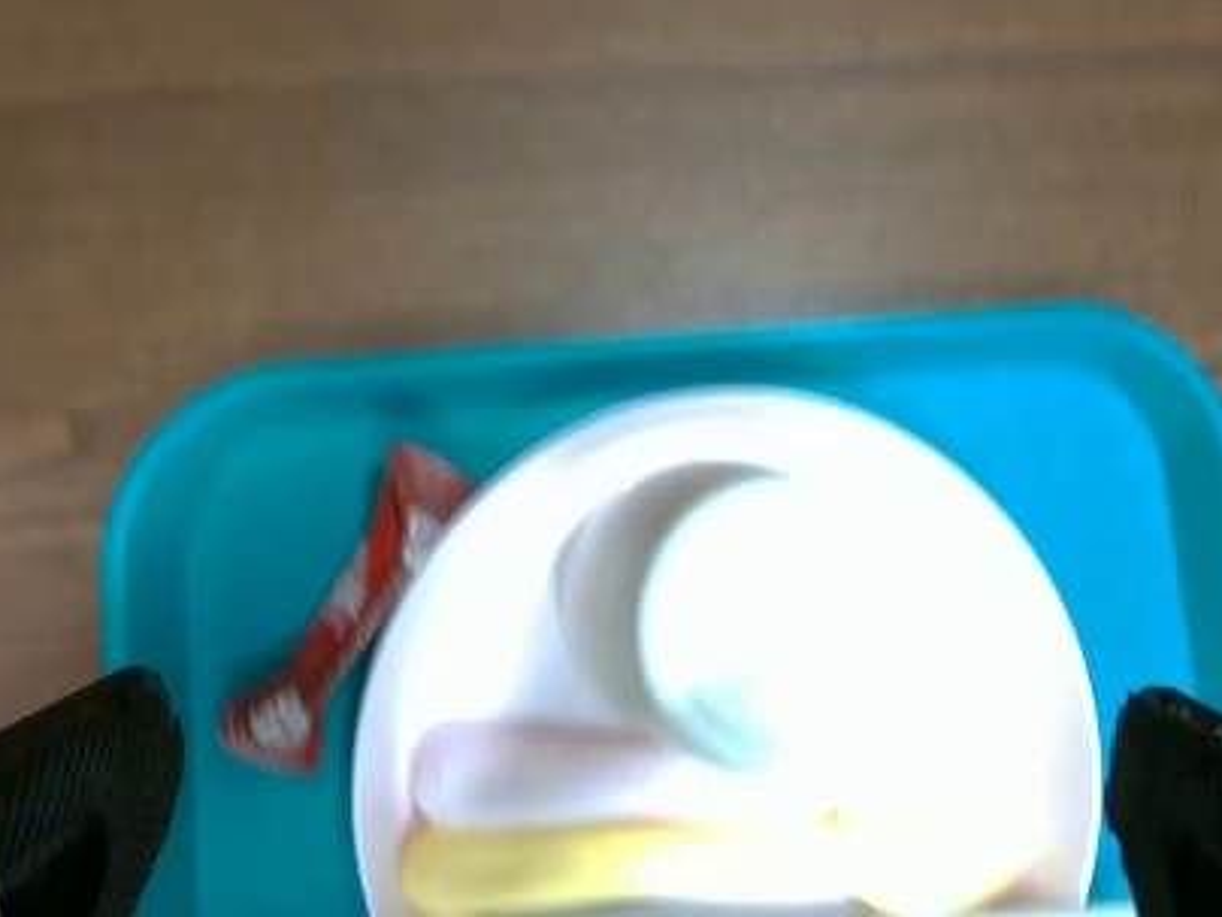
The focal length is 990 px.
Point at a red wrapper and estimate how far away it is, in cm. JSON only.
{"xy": [270, 718], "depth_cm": 23.6}
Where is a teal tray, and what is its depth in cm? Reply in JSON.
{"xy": [1051, 391], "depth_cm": 28.1}
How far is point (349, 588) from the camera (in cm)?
24.9
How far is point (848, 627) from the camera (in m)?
0.178
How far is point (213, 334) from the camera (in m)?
0.261
